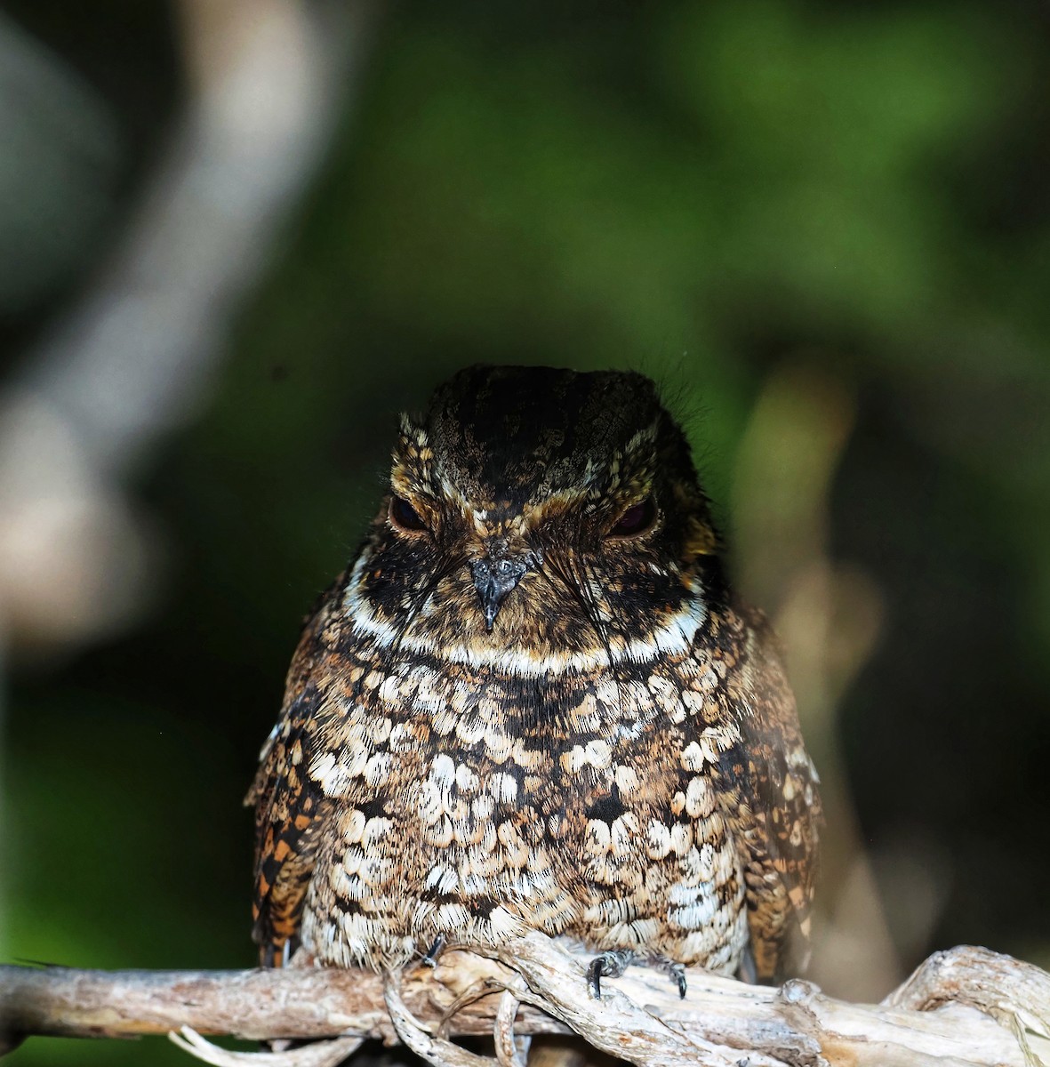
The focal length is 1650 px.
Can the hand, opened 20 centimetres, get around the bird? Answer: yes
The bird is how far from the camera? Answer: 27.8 centimetres
